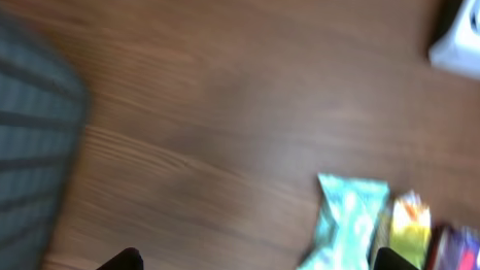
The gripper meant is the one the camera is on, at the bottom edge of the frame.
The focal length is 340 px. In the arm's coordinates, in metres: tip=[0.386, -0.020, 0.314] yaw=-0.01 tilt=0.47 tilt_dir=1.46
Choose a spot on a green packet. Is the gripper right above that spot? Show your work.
Green packet: pixel (334, 266)
Spot straight below the gripper: (236, 177)
Error right in the image ≈ 0.120 m
Error up in the image ≈ -0.104 m
Image right, in the arm's axes = (cos(yaw), sin(yaw)) = (cos(-0.01), sin(-0.01)) = (1.000, -0.010)
Image up, in the arm's axes = (-sin(yaw), cos(yaw)) = (0.010, 1.000)
Move = error right · image right + error up · image up = 0.120 · (1.000, -0.010) + (-0.104) · (0.010, 1.000) = (0.119, -0.105) m
New position = tip + move = (0.386, -0.020) + (0.119, -0.105) = (0.505, -0.125) m
Length of the move = √(0.119² + (-0.105)²) = 0.159 m
Lined up (within 0.02 m)? 0.159 ≥ 0.02, so no
